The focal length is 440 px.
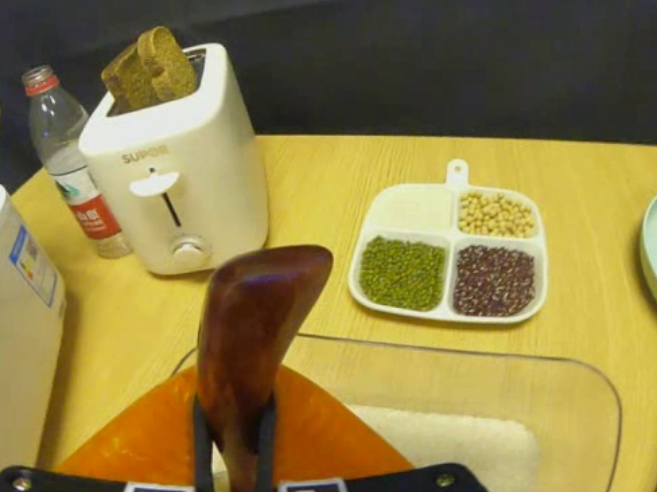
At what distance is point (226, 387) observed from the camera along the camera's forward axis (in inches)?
4.07

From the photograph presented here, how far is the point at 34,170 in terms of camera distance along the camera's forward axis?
67.7cm

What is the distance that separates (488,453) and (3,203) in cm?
35.1

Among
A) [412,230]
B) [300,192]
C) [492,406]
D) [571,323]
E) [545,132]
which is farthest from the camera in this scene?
[545,132]

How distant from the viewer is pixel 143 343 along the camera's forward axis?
1.029 feet

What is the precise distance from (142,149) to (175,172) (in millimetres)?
29

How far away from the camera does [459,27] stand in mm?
446

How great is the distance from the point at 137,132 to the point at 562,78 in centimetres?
50.4

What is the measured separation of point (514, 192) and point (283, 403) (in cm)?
33.1

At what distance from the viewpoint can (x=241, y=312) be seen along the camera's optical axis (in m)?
0.09

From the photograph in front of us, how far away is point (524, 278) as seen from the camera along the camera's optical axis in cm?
30.5

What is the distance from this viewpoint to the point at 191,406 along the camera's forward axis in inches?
4.42

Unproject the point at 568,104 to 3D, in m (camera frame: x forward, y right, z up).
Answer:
(0.482, 0.331, 0.192)

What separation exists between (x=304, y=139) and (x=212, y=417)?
0.45 metres

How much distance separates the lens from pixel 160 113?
0.27 meters

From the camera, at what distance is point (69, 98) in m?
0.28

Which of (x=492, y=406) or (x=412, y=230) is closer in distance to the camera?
(x=492, y=406)

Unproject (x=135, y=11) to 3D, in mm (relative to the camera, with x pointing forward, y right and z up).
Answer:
(458, -247, 357)

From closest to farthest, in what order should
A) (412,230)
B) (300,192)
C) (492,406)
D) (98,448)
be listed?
1. (98,448)
2. (492,406)
3. (412,230)
4. (300,192)

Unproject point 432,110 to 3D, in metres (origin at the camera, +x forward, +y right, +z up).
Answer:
(0.533, 0.143, 0.193)

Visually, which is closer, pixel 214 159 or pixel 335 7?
pixel 214 159

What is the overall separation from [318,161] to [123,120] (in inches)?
9.49

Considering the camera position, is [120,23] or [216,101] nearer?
[216,101]
